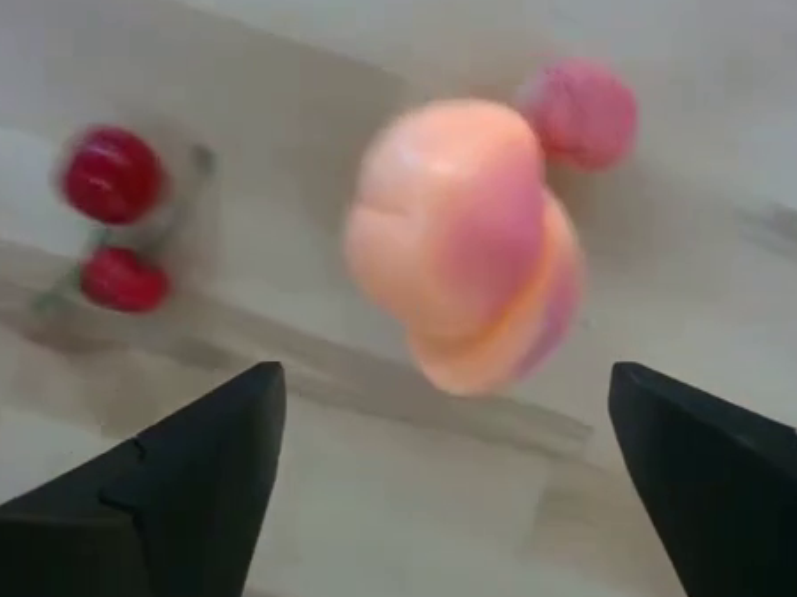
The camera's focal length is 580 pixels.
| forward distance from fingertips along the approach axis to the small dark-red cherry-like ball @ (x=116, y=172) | 4.2 centimeters |
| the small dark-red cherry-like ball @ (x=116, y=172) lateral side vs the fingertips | left |
